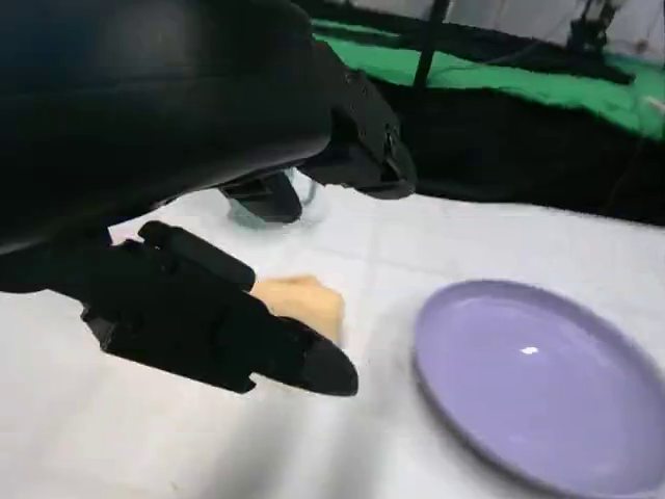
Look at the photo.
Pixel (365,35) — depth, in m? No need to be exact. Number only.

1.03

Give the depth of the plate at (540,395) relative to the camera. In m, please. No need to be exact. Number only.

0.32

